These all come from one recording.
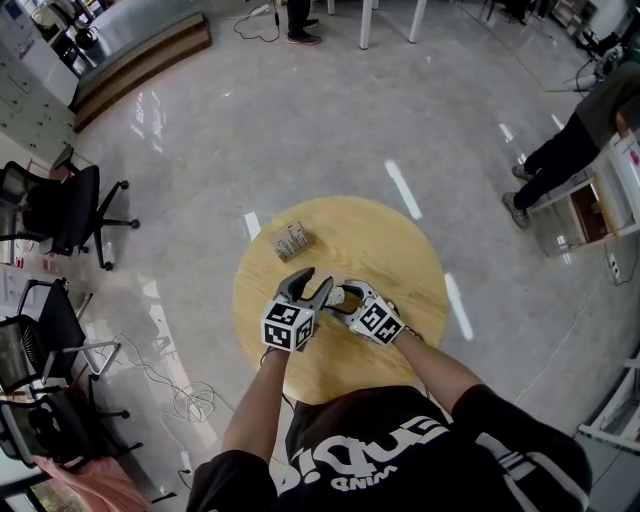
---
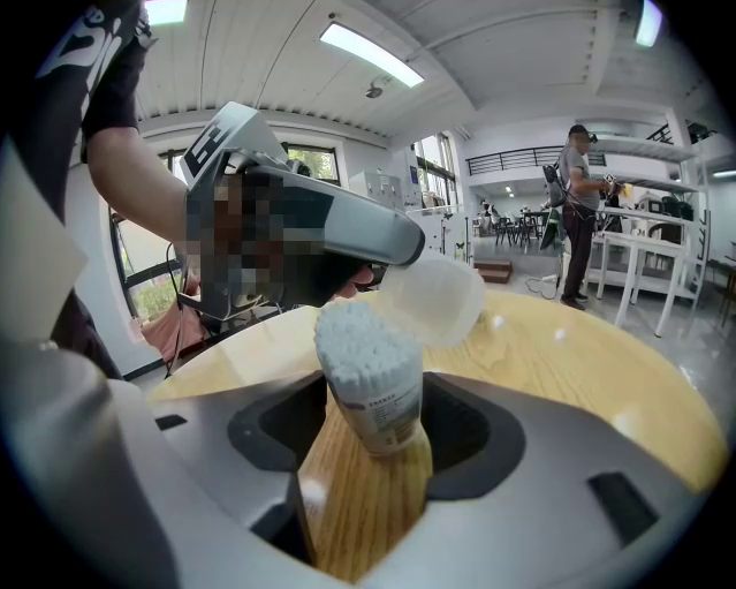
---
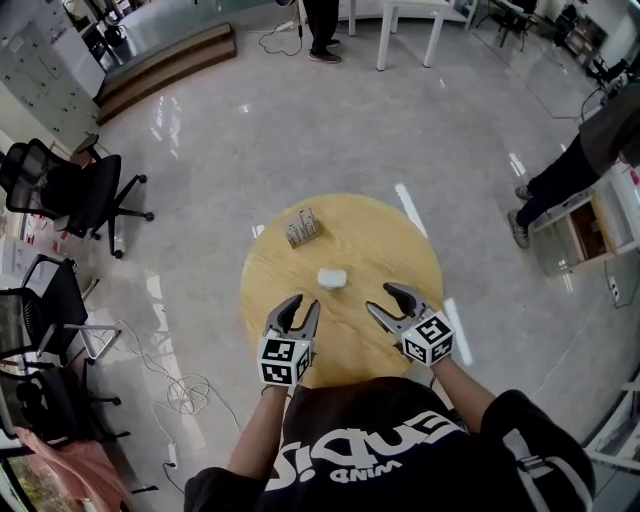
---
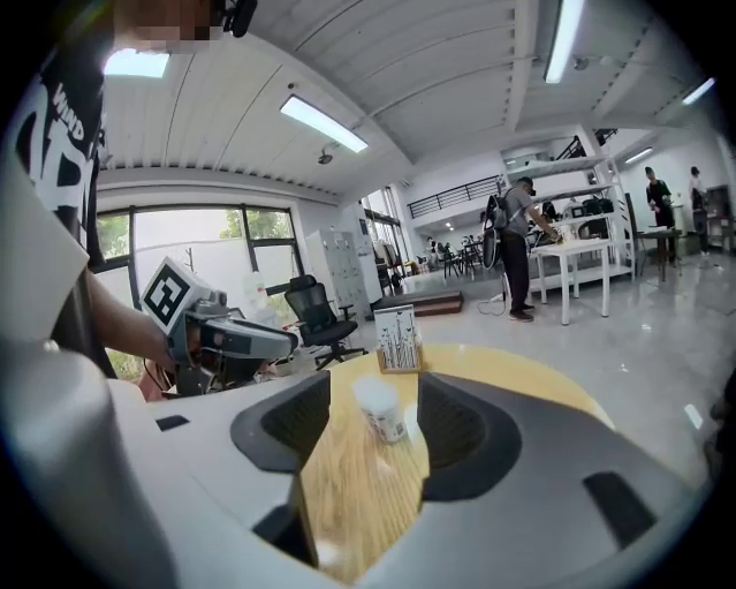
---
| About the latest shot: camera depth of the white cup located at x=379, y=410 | 0.19 meters. |
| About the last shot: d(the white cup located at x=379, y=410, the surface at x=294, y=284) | 2.10 meters. |
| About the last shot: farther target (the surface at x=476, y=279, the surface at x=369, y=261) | The surface at x=369, y=261. |
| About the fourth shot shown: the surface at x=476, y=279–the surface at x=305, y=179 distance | 3.83 meters. |
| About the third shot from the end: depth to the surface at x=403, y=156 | 3.38 meters. |
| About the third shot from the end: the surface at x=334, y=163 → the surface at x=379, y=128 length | 1.13 meters. |
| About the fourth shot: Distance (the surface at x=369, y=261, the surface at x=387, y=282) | 1.02 meters. |
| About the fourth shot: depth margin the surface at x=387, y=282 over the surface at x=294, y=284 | 2.52 meters. |
